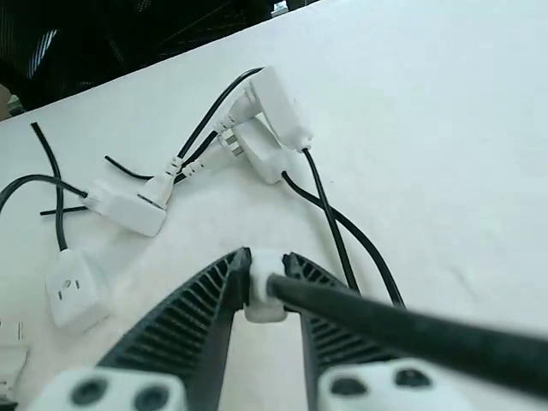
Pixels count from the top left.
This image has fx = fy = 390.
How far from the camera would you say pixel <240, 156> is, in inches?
11.5 inches
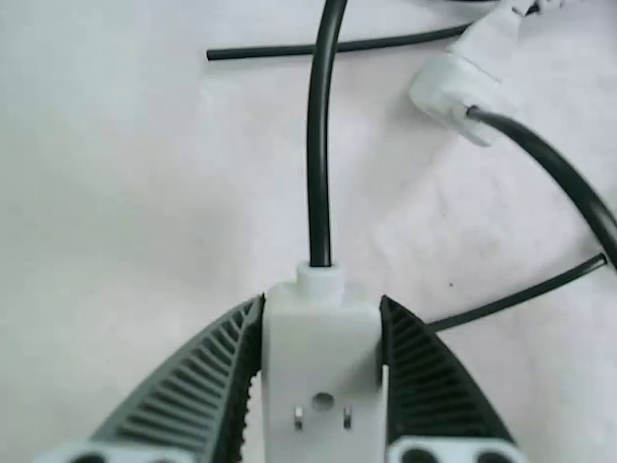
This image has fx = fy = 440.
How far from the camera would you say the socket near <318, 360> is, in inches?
4.3 inches
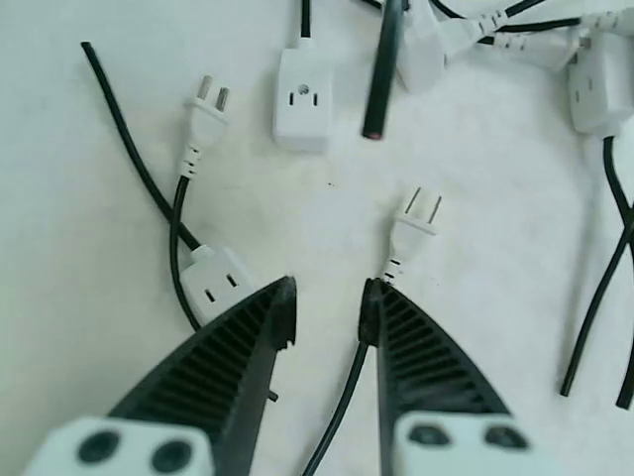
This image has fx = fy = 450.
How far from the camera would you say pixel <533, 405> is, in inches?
8.4 inches
